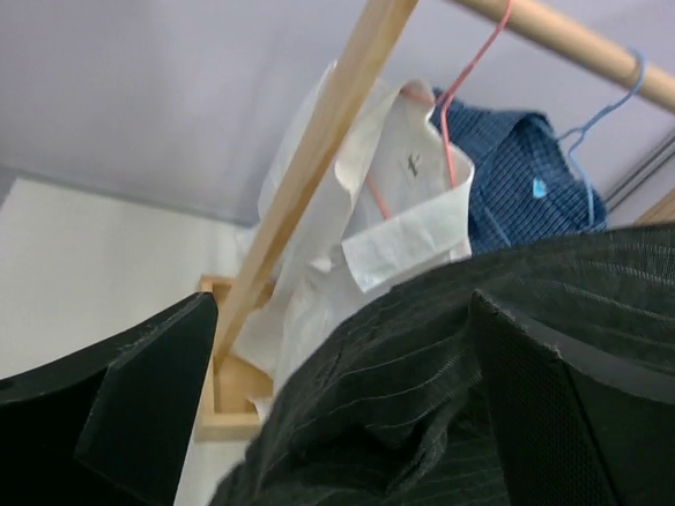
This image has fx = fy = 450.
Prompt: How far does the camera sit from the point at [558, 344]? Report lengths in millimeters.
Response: around 97 mm

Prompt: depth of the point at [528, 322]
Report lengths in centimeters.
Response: around 11.3 cm

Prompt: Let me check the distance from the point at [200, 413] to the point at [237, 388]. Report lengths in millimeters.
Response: around 89 mm

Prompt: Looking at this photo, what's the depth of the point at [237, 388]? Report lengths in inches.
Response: around 25.3 in

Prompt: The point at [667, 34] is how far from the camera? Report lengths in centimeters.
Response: around 74.3 cm

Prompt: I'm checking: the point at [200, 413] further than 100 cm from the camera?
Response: no

